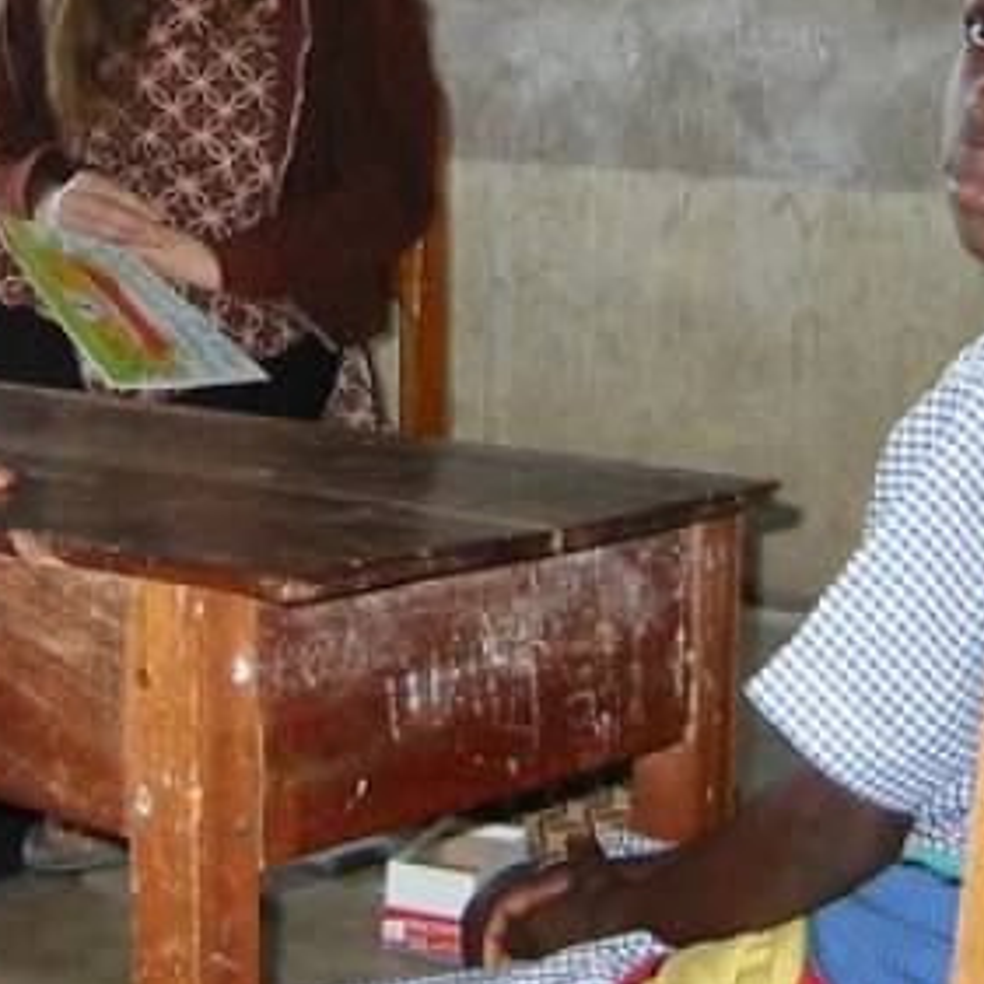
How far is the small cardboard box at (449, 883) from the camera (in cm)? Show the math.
Edge pixels: (497, 822), (402, 954)
Real size ≈ 17.7 cm
Size in the image = √((497 − 402)² + (954 − 822)²) = 163 px
Focal length ≈ 2760 px
Depth = focal length × real size ÷ size in the image = 2760 × 17.7 ÷ 163 = 299.7 cm
